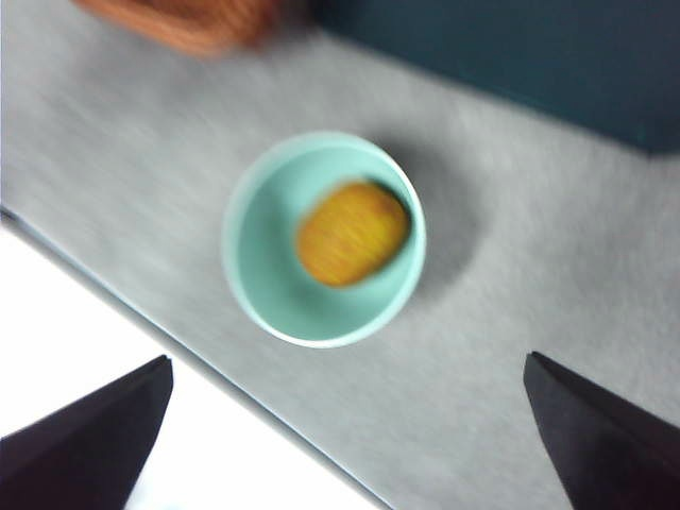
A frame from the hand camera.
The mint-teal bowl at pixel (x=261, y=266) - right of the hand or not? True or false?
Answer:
False
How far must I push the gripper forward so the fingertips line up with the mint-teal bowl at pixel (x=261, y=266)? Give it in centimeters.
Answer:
17.7 cm
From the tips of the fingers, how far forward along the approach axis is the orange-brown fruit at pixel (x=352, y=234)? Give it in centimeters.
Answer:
15.4 cm
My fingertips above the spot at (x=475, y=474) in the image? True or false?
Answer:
True
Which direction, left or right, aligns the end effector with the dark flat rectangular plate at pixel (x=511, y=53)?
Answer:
Right
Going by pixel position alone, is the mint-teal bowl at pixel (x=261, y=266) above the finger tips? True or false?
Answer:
True
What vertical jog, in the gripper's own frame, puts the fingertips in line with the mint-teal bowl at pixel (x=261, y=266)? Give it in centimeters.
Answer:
Down 4.6 cm
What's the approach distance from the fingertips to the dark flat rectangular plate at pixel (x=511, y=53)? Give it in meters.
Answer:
0.211 m
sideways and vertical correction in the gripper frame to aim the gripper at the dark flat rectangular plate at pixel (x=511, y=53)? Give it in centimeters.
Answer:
Right 9.8 cm, up 8.0 cm
